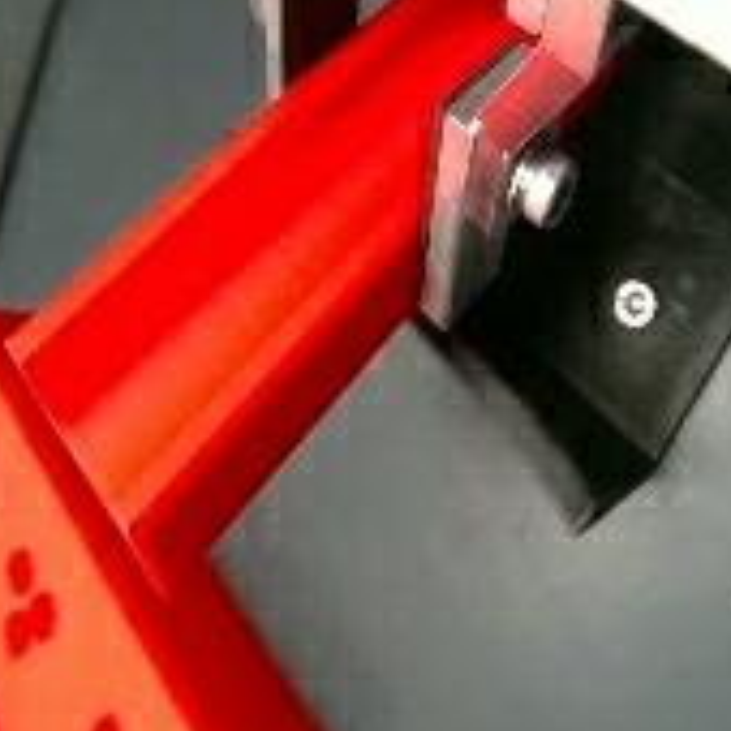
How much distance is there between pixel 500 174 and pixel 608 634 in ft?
0.430

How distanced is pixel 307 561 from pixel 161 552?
151mm

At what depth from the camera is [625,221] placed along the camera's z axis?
7.64 inches

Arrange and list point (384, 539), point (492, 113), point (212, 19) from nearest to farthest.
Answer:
1. point (492, 113)
2. point (384, 539)
3. point (212, 19)

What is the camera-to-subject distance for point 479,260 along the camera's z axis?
14.3 cm

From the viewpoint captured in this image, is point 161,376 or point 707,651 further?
point 707,651

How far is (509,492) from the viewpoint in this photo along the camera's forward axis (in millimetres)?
219

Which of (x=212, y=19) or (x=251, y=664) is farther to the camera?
(x=212, y=19)

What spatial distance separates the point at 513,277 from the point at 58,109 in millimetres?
263

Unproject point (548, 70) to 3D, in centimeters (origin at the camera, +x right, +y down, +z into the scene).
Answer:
(3.2, -3.9, 11.9)

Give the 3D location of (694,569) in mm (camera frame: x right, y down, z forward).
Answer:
(91, 43, 192)

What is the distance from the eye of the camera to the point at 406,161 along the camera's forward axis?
0.141 metres

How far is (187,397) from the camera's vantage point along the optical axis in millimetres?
117

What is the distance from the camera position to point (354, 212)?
136 millimetres

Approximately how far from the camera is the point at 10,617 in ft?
0.927

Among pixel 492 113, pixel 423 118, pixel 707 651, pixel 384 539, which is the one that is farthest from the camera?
pixel 384 539

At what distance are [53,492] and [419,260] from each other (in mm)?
191

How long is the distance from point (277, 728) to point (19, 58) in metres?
0.286

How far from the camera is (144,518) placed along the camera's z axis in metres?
0.109

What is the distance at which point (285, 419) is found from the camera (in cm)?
13.0

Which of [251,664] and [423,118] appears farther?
[251,664]

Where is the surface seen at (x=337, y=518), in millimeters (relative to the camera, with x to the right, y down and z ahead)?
(-11, 43, 254)

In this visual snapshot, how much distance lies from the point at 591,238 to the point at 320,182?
0.317 ft
